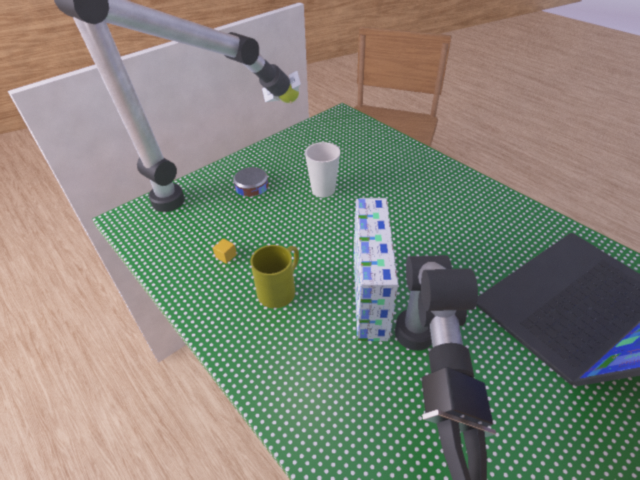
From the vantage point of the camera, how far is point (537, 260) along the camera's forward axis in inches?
35.71

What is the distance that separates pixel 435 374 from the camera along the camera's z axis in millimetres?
573

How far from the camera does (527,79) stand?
3.484 meters

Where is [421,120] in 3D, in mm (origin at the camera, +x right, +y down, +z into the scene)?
(505, -595, 2197)

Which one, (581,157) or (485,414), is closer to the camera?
(485,414)

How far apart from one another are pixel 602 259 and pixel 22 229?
2639 millimetres

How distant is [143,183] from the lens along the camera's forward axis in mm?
1314

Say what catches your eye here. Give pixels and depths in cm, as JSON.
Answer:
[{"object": "mug", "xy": [275, 284], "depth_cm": 80.2}, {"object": "can", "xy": [251, 181], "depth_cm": 108.2}]

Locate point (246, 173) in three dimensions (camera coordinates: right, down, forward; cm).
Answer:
(-18.4, -16.7, 110.6)

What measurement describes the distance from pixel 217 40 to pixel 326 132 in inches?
17.04

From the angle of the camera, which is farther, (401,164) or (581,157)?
(581,157)

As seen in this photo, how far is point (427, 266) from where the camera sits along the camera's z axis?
64.3 cm

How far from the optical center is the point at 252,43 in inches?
40.34

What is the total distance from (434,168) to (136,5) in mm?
766

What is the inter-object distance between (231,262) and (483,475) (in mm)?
611

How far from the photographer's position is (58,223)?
7.907ft

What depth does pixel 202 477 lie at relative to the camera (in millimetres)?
1483

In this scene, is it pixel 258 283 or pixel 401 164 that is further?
pixel 401 164
